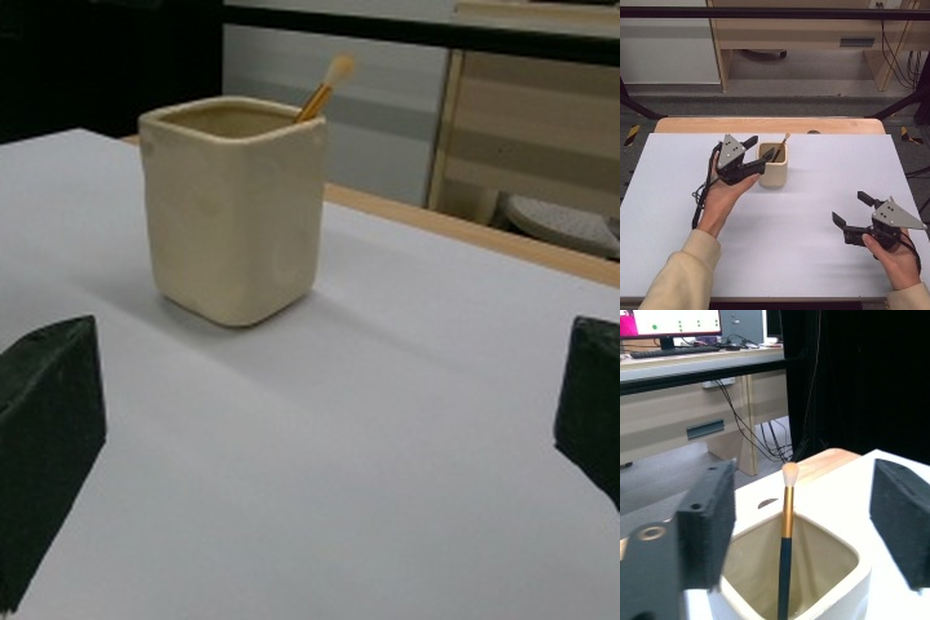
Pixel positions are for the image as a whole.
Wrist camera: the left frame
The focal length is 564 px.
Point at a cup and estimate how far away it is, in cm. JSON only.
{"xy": [234, 215], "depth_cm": 27.0}
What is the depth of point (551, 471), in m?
0.23
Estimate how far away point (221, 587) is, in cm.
18.4
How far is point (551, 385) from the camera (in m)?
0.28
